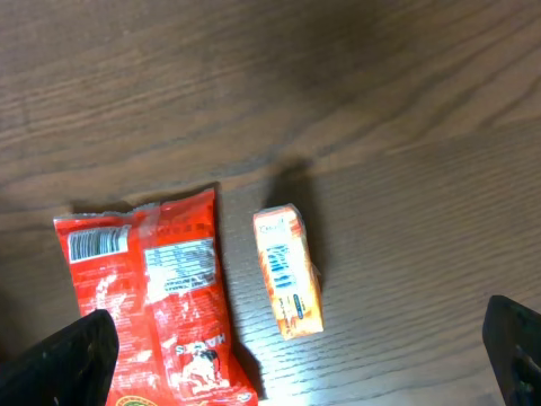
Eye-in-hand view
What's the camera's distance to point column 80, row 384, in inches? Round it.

Looks like 3 inches.

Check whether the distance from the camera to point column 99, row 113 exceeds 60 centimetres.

No

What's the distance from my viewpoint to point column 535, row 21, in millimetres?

Close to 243 millimetres.

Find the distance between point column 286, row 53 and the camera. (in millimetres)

About 258 millimetres.

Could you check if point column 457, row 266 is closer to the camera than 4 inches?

No

